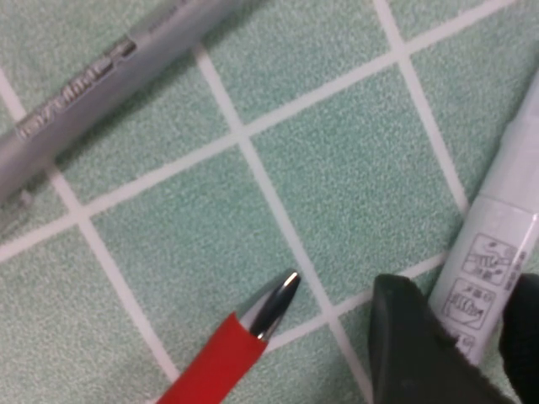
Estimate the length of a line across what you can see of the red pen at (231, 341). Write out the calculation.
Physical span ≈ 1.1 cm
Edges: (217, 329), (256, 361)
Span in pixels = sqrt((256 - 217)^2 + (361 - 329)^2) = 50 px
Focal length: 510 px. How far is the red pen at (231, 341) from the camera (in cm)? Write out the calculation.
Depth = focal length * physical span / span in pixels = 510 * 1.1 / 50 = 11.2 cm
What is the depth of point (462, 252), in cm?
11.3
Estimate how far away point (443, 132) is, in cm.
11.3
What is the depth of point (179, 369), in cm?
11.8
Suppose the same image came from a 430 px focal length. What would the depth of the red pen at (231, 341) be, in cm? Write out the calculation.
Depth = focal length * physical span / span in pixels = 430 * 1.1 / 50 = 9.5 cm
